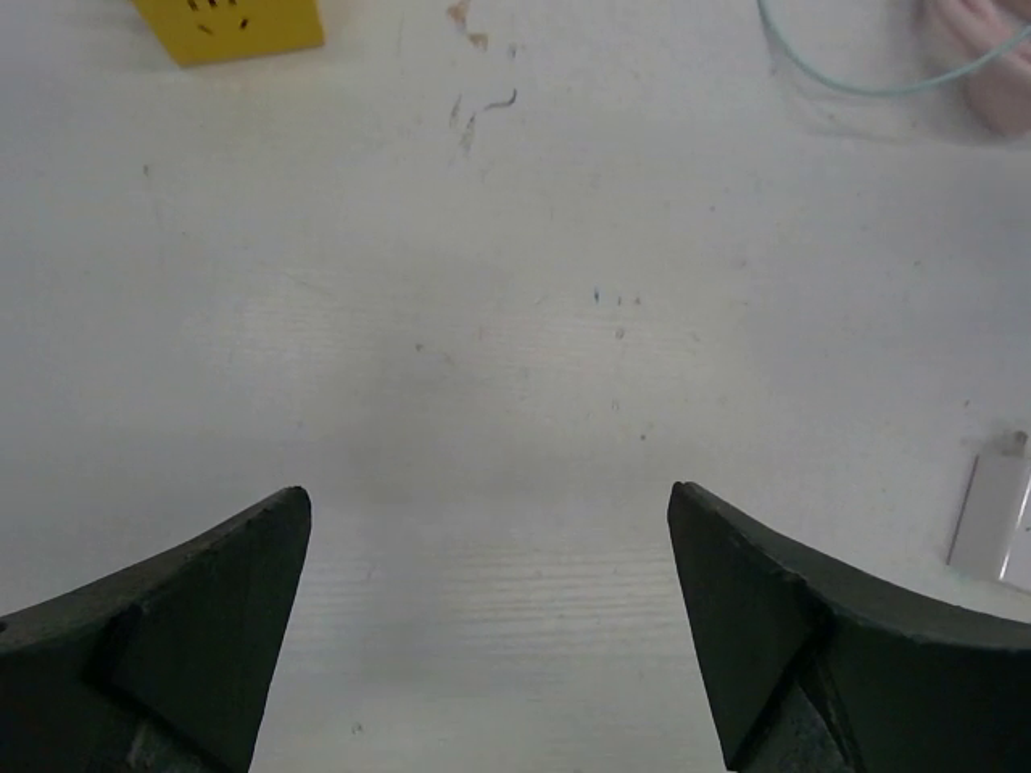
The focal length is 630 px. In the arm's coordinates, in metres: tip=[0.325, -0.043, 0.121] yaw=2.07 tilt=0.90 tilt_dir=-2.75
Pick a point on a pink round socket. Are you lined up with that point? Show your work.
Pink round socket: at (1007, 81)
Where the gripper would land, going straight down: (464, 465)
Gap right in the image ≈ 0.235 m
Gap up in the image ≈ 0.167 m
Image right, in the arm's axes = (cos(yaw), sin(yaw)) = (cos(2.07), sin(2.07)) = (-0.479, 0.878)
Image up, in the arm's axes = (-sin(yaw), cos(yaw)) = (-0.878, -0.479)
Move = gap right × image right + gap up × image up = 0.235 × (-0.479, 0.878) + 0.167 × (-0.878, -0.479) = (-0.259, 0.126) m
New position = tip + move = (0.325, -0.043) + (-0.259, 0.126) = (0.066, 0.083) m
Distance to move = √((-0.259)² + 0.126²) = 0.288 m
Lined up (within 0.02 m)? 0.288 ≥ 0.02, so no
